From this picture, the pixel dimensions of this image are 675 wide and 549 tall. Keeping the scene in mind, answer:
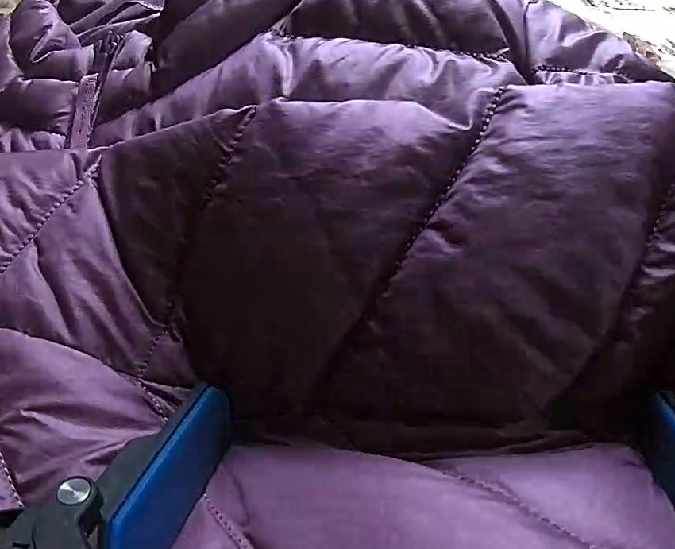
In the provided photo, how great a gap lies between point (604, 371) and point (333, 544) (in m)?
0.064

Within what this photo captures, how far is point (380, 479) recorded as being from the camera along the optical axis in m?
0.089

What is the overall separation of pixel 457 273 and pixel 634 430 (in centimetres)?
5.8

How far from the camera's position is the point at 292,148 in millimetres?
102

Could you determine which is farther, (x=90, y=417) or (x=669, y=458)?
(x=90, y=417)

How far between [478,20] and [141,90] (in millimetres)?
114

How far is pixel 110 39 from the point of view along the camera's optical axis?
16.8cm

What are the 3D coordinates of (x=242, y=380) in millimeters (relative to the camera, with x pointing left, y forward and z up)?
(22, 110, -24)

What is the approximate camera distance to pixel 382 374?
0.098m

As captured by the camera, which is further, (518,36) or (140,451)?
(518,36)

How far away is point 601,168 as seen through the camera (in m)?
0.085

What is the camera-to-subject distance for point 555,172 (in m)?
0.088

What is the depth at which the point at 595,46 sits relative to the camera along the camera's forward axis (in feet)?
0.443

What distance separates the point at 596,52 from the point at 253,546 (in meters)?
0.170

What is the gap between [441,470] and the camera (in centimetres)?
9.1

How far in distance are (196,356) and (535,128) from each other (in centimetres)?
9.3

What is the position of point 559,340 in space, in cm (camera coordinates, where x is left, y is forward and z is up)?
(-4.2, 8.6, -1.3)

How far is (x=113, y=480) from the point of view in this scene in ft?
0.247

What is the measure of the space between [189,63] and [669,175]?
0.472 ft

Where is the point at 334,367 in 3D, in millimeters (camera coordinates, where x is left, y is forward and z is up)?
(1, 102, -19)

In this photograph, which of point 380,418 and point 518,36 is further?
point 518,36

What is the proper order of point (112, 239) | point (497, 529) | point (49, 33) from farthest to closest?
point (49, 33) → point (112, 239) → point (497, 529)

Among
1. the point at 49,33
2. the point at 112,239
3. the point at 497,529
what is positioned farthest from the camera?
the point at 49,33
